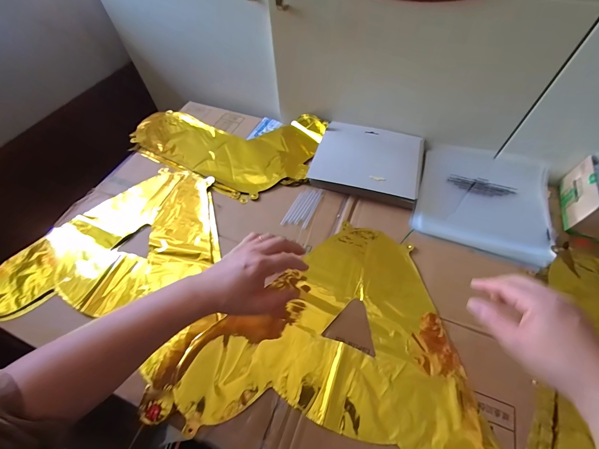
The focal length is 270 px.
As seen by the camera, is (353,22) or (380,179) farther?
(353,22)

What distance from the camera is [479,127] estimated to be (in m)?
0.616

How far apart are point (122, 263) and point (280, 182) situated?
0.996ft

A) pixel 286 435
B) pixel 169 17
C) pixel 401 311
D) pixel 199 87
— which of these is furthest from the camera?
pixel 199 87

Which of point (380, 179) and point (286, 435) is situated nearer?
point (286, 435)

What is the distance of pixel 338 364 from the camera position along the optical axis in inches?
14.12

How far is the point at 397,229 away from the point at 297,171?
0.220 m

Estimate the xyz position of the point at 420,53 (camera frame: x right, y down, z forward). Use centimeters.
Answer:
(27.8, -39.3, 62.5)

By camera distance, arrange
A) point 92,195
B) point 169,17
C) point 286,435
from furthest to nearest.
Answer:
point 169,17 > point 92,195 > point 286,435

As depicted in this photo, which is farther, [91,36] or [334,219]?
[91,36]

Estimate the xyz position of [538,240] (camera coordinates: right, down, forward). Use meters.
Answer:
(0.386, 0.026, 0.440)

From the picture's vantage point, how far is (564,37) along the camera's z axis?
50.9cm

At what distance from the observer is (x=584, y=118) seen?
0.475 meters

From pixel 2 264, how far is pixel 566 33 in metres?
1.086

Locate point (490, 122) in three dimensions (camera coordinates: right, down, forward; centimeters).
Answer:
(42.4, -22.5, 60.5)

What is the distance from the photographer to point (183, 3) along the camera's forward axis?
0.888 metres

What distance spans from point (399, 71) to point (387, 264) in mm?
485

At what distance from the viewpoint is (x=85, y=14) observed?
874 mm

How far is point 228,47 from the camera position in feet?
3.480

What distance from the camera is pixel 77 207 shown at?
0.534 metres

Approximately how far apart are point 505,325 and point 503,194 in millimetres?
314

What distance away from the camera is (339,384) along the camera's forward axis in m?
0.347

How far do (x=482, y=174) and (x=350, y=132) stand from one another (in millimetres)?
266
